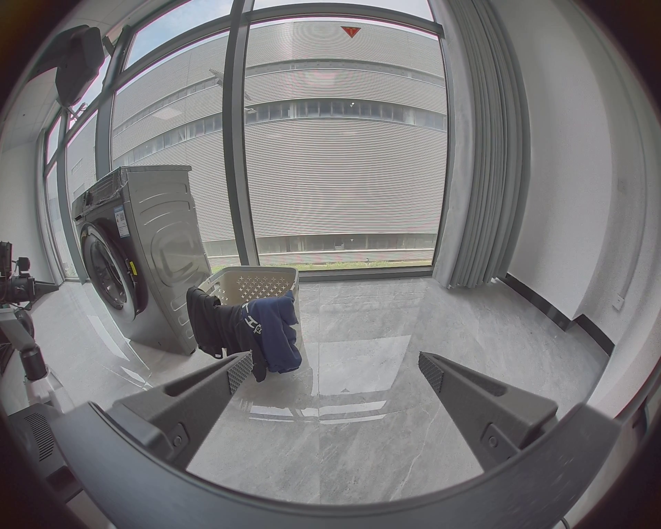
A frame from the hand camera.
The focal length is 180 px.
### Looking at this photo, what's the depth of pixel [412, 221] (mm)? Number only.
1263

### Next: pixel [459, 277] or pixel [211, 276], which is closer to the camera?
pixel [211, 276]

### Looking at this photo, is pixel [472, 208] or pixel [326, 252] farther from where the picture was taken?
pixel [326, 252]

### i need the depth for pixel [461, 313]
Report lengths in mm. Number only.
918

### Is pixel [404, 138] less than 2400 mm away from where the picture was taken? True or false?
true

